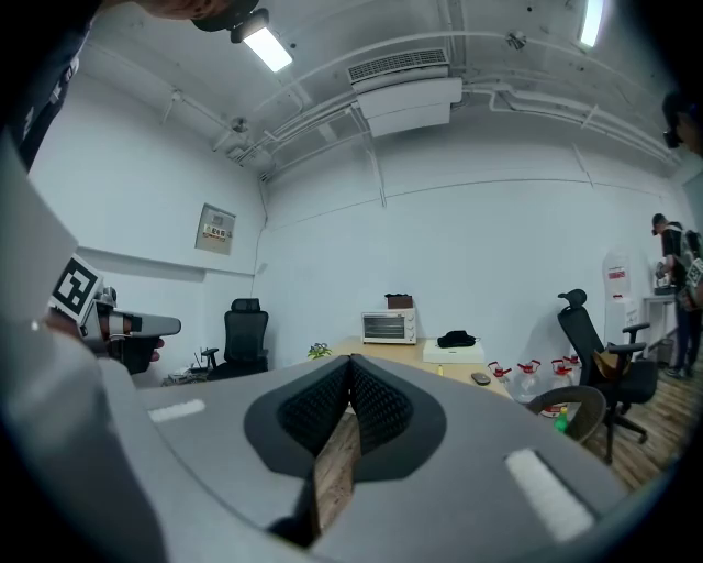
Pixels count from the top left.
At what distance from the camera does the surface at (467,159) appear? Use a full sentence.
The range from the camera to the surface at (467,159) is 1.29 meters.

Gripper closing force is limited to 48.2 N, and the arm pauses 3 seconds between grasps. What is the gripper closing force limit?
The gripper closing force is limited to 48.2 N.

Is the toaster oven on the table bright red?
No, it's white.

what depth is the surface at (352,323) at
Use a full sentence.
The estimated depth of the surface at (352,323) from the camera is 1.56 meters.

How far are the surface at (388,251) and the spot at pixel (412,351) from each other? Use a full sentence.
distance from the surface at (388,251) to the spot at pixel (412,351) is roughly 0.89 meters

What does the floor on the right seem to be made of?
Wood or wood-look planks.

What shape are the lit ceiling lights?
Rectangular.

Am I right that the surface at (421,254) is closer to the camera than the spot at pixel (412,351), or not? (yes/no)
no

